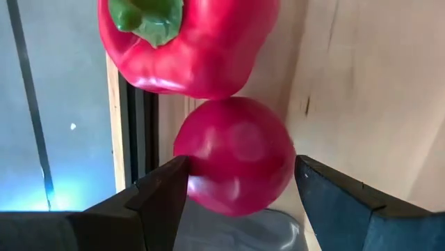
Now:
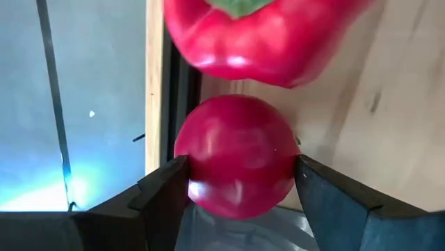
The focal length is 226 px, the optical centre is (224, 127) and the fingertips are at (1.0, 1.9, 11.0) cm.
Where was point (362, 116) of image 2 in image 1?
[298, 117]
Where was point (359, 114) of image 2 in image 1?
[296, 116]
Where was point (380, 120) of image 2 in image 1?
[313, 123]
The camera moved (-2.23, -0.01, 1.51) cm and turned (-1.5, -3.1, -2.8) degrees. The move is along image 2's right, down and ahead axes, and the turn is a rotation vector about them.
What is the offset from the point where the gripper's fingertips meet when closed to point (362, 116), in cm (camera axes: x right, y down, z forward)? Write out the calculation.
Match in image 1: (298, 117)
Lens distortion: small
With the camera's turn undone = (298, 117) rotated by (1.5, 3.1, 2.8) degrees = (312, 115)
Shift in x = 312 - 362 = -50 px
Pixels from centre = 312 - 224 = 88 px
Depth = (focal length * move right - pixels from centre * move ahead) / shift = (226 * (-2.23) - 88 * 1.51) / (-50) = (-503.98 - 132.88) / (-50) = -636.86 / (-50) = 12.7 cm
Right of the camera = (x - centre x) * depth / focal length = (362 - 224) * 12.7 / 226 = 7.8 cm
Down from the camera = (y - centre y) * depth / focal length = (116 - 127) * 12.7 / 226 = -0.6 cm
Offset = (right, down, depth) - fingertips = (7.8, -0.6, 12.7) - (1.0, 1.9, 11.0) = (6.8, -2.5, 1.7) cm
Would closing now pinch that exact spot? no
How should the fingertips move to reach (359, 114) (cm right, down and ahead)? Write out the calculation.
Match in image 1: (296, 116)
Lens distortion: small
With the camera's turn undone = (296, 116) rotated by (1.5, 3.1, 2.8) degrees = (310, 114)
Shift in x = 310 - 359 = -49 px
Pixels from centre = 310 - 224 = 86 px
Depth = (focal length * move right - pixels from centre * move ahead) / shift = (226 * (-2.23) - 86 * 1.51) / (-49) = (-503.98 - 129.86) / (-49) = -633.84 / (-49) = 12.9 cm
Right of the camera = (x - centre x) * depth / focal length = (359 - 224) * 12.9 / 226 = 7.7 cm
Down from the camera = (y - centre y) * depth / focal length = (114 - 127) * 12.9 / 226 = -0.7 cm
Offset = (right, down, depth) - fingertips = (7.7, -0.7, 12.9) - (1.0, 1.9, 11.0) = (6.7, -2.6, 1.9) cm
Would closing now pinch that exact spot? no
